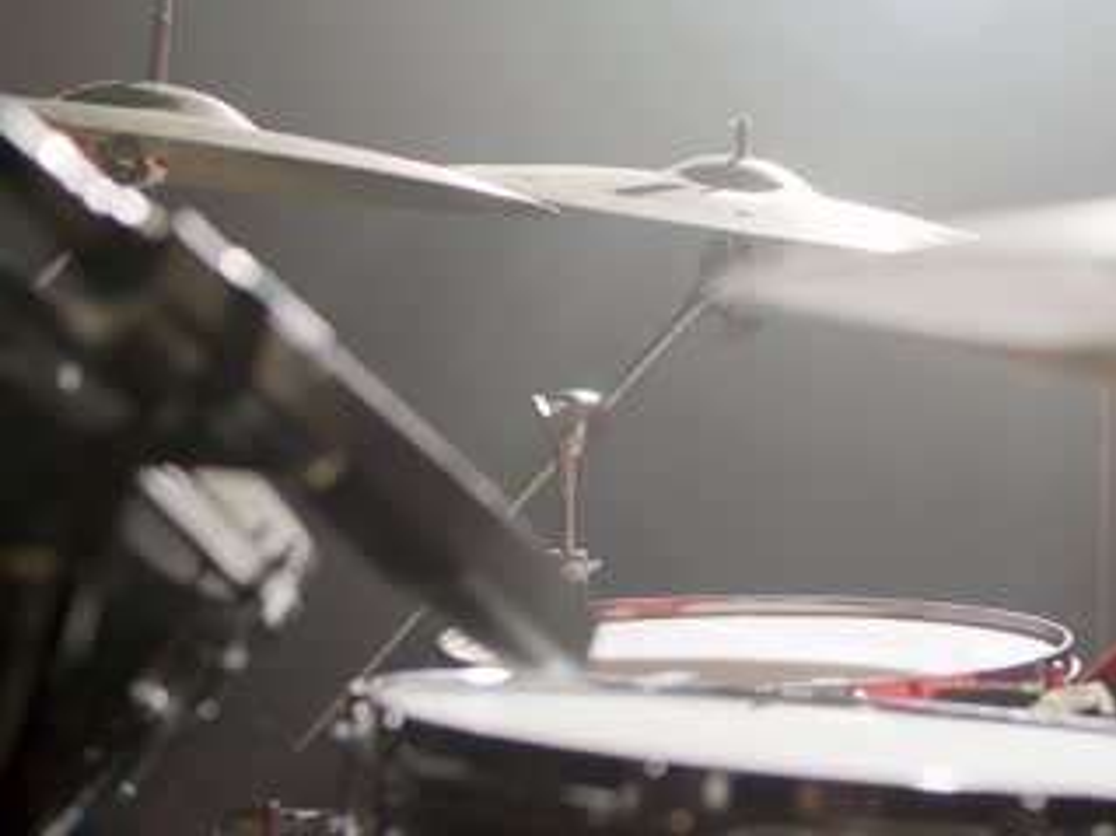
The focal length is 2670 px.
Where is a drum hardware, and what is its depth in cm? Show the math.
Pixel: (571, 452)
Opposite edges: (306, 746), (746, 243)
Size in pixels = √((746 - 306)² + (746 - 243)²) = 668 px
Actual size ≈ 42.3 cm
Distance from the camera = focal length · actual size / size in pixels = 2670 · 42.3 / 668 = 169.1 cm
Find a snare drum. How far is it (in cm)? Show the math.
Pixel: (820, 645)
Opposite edges: (442, 638), (1072, 652)
Size in pixels = √((1072 - 442)² + (652 - 638)²) = 630 px
Actual size ≈ 36.3 cm
Distance from the camera = focal length · actual size / size in pixels = 2670 · 36.3 / 630 = 153.8 cm
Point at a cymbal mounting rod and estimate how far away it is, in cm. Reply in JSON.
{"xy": [162, 22], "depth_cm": 163.3}
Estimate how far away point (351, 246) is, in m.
2.179
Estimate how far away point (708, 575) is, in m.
2.264
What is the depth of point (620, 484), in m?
2.247
